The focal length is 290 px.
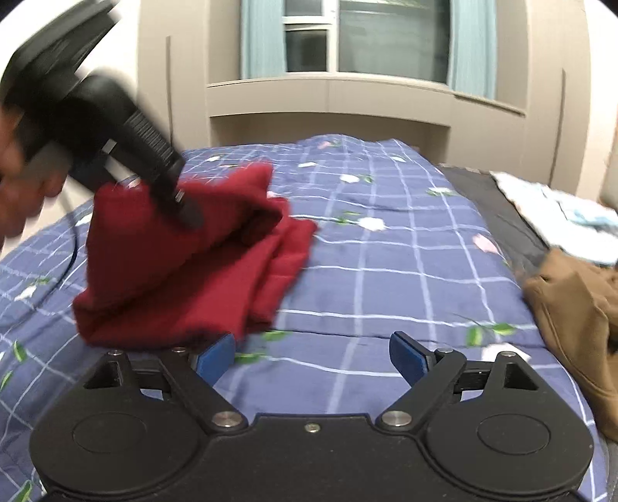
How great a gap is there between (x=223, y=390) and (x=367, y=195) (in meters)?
0.445

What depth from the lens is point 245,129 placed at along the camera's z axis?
5.732ft

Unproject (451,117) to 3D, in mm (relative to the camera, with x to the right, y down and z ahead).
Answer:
(740, -794, 1272)

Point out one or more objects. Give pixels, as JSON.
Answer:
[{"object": "red garment", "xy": [185, 278]}]

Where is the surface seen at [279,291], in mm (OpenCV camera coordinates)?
(-31, 23, 265)

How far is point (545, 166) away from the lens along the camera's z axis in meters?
1.255

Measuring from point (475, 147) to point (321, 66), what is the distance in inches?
49.79

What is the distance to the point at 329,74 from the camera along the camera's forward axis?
5.824 feet

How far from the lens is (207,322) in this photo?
19.4 cm

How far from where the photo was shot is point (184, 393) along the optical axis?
64 millimetres

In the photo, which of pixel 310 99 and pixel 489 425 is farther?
pixel 310 99

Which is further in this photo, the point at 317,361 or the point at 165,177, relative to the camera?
the point at 317,361

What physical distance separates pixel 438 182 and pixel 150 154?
60.4cm

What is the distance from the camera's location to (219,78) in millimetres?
1456

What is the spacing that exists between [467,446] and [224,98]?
1.759 metres

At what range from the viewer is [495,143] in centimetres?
127.9

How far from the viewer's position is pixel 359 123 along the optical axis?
5.311 ft

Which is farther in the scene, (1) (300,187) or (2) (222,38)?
(2) (222,38)
